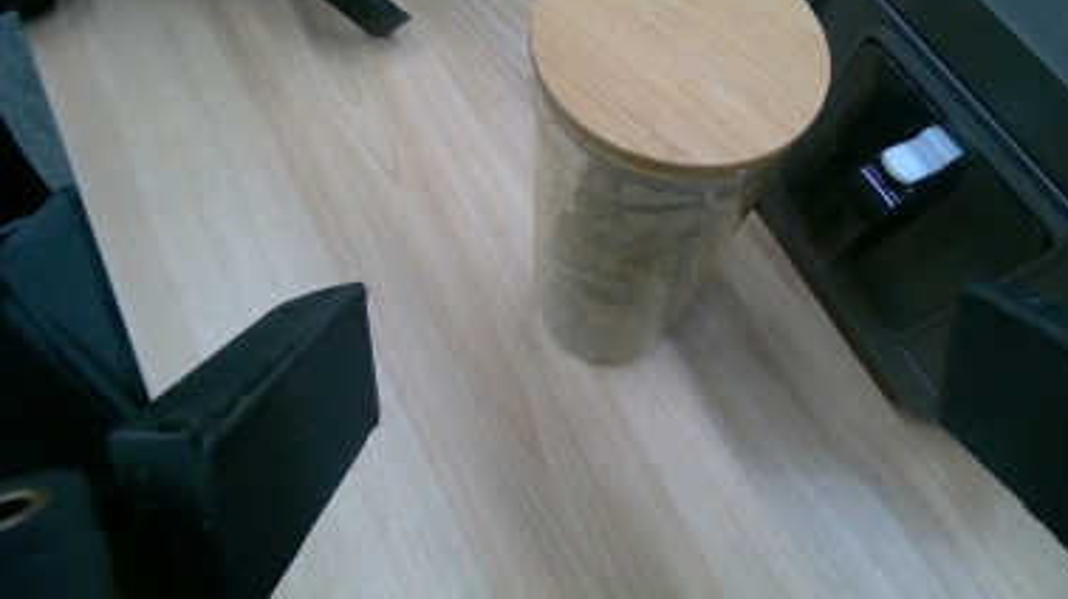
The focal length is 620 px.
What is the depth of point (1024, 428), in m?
0.073
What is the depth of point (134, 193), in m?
0.273
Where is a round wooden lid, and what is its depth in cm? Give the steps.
Location: (676, 38)
Edge pixels: (532, 53), (826, 53)
Size in pixels = 826 - 532 = 294 px
Actual size ≈ 6.6 cm
Distance = focal length · actual size / size in pixels = 620 · 6.6 / 294 = 13.9 cm
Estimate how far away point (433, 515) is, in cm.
23.2
